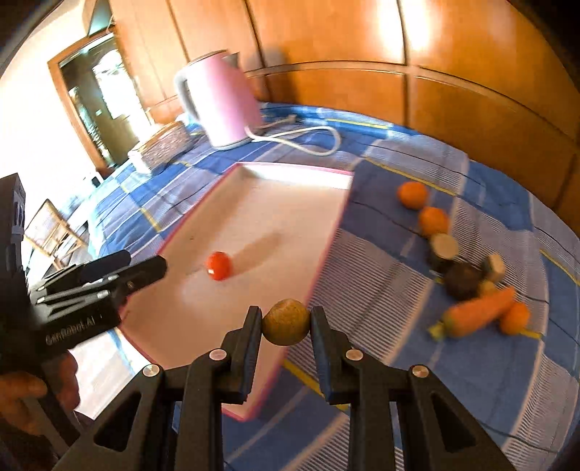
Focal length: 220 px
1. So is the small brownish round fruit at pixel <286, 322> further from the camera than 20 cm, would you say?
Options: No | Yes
No
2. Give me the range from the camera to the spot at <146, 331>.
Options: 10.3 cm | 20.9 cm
20.9 cm
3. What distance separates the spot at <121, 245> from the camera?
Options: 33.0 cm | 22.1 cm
33.0 cm
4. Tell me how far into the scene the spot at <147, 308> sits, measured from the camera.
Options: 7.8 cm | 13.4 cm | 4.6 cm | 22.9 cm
22.9 cm
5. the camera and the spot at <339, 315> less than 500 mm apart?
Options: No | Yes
Yes
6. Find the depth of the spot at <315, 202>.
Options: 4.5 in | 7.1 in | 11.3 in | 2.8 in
11.3 in
